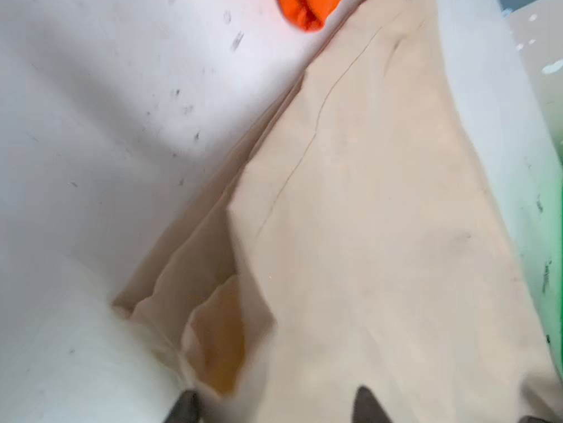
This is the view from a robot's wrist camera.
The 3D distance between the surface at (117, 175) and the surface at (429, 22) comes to 27 cm.
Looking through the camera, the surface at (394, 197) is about 24 cm away.
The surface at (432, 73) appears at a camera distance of 29 cm.
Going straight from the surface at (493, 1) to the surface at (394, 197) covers 36 cm.
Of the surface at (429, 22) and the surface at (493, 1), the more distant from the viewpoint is the surface at (493, 1).
